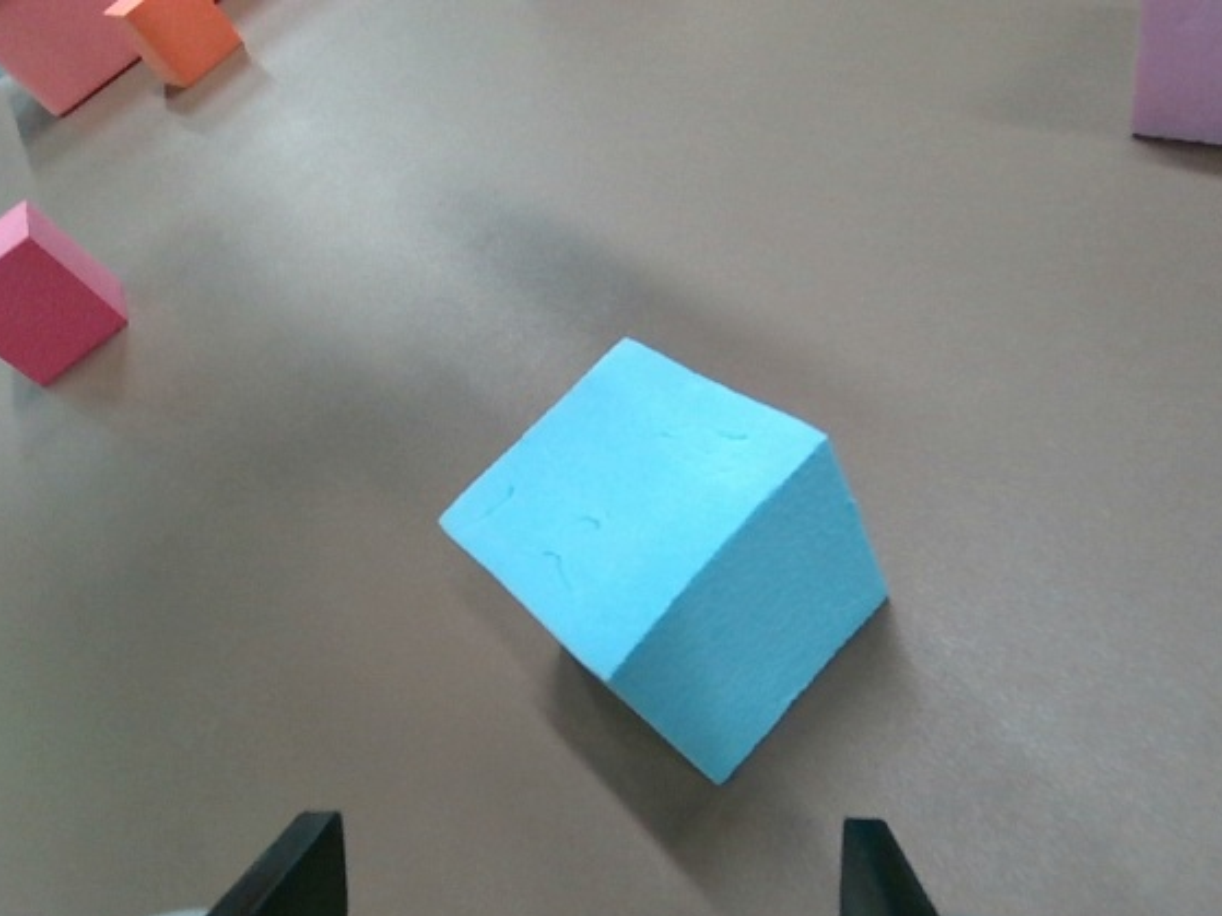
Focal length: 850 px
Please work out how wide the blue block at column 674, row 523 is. approx. 82 millimeters
